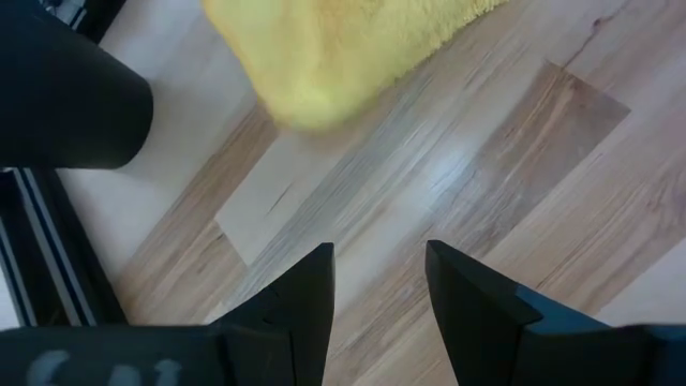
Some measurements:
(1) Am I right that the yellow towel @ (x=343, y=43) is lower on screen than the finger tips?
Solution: no
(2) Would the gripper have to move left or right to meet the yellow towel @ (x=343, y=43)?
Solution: left
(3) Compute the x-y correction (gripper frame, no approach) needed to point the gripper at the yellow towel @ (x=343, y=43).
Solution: left by 1.2 cm, up by 6.9 cm
